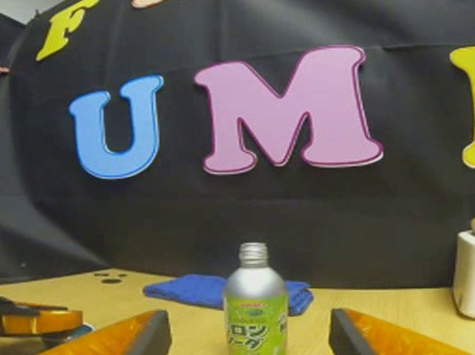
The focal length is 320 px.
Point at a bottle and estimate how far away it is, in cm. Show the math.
Position in the image: (252, 291)
Endpoints: (224, 310), (287, 310)
Span in the image = 287 - 224 = 63 px
Physical span: about 6.3 cm
Depth = focal length * physical span / span in the image = 320 * 6.3 / 63 = 32.0 cm
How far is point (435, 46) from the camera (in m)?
0.46
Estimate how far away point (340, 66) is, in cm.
54.1
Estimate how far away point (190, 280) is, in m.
0.68
